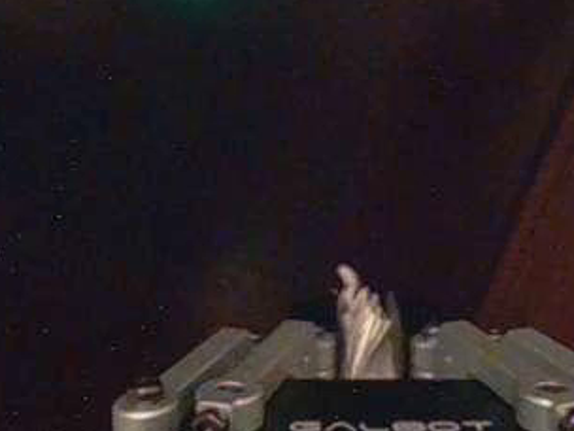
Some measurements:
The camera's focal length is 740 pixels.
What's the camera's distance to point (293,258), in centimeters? 38.3 centimeters
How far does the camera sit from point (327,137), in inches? 13.7 inches
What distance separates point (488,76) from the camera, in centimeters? 32.0 centimeters
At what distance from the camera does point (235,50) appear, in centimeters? 33.1 centimeters
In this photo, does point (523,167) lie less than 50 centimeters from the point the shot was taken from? Yes
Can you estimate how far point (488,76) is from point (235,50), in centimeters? 11.4 centimeters
